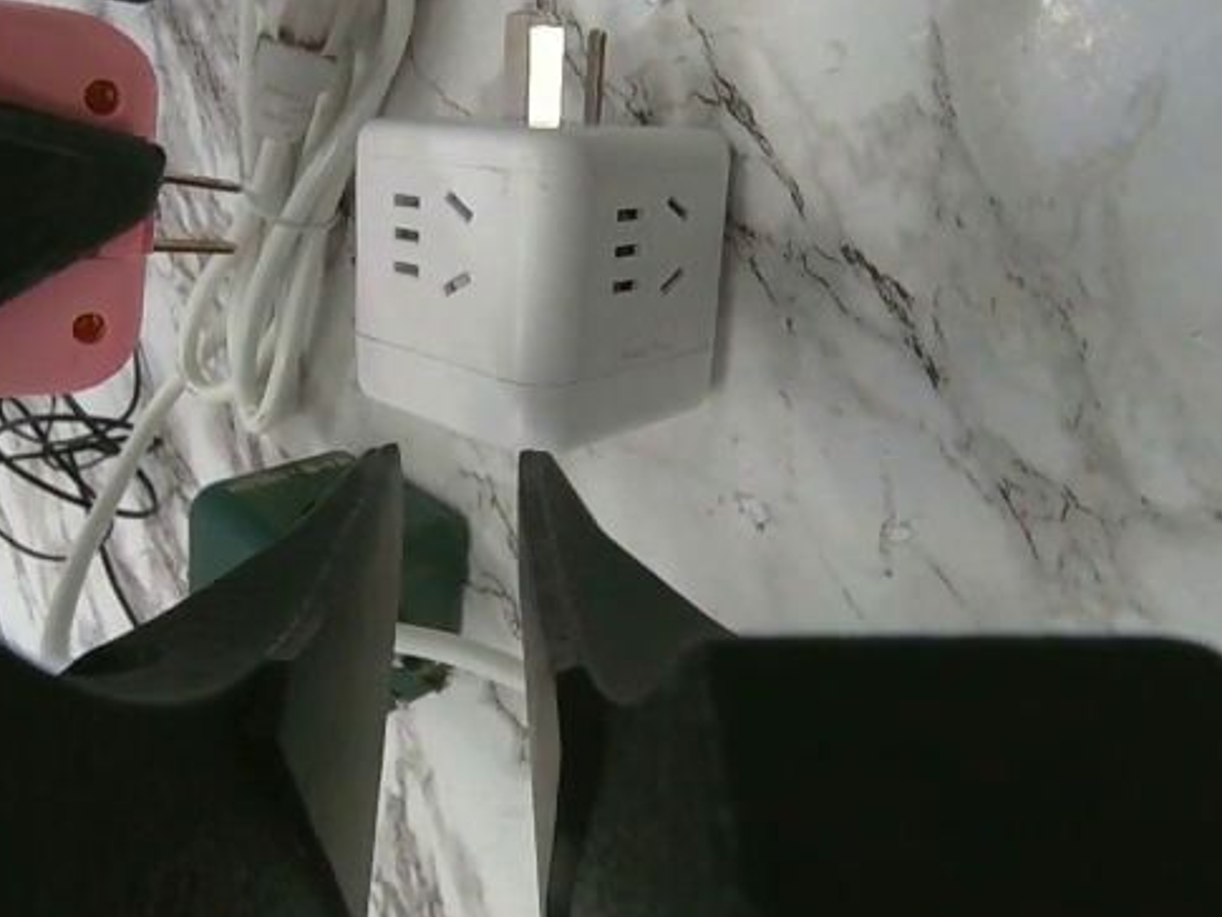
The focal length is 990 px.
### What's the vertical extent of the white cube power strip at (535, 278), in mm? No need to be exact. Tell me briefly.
It's 58 millimeters tall.

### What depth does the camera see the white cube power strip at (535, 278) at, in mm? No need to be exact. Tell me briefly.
The white cube power strip at (535, 278) sits about 165 millimeters away.

